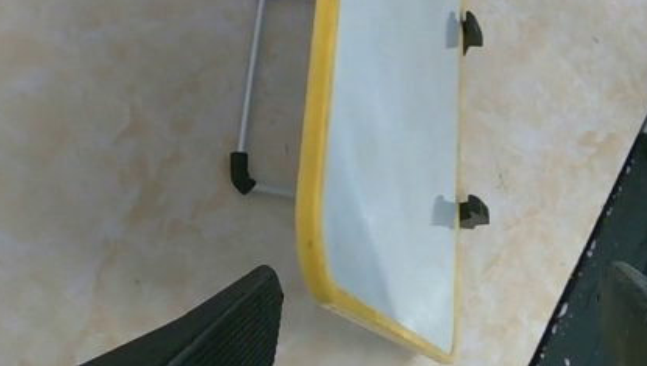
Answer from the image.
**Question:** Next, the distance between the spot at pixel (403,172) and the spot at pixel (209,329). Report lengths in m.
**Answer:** about 0.190 meters

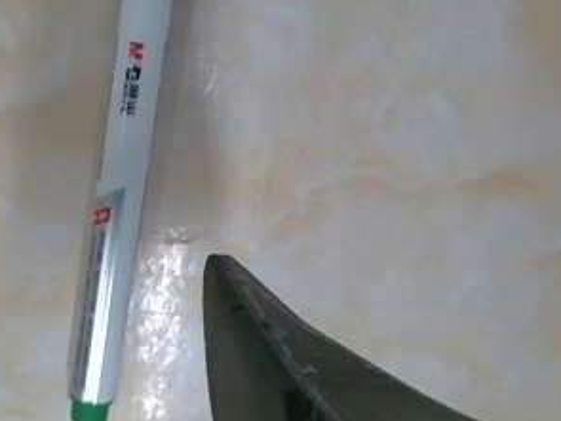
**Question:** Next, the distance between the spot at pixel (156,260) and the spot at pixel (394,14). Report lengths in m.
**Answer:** about 0.075 meters

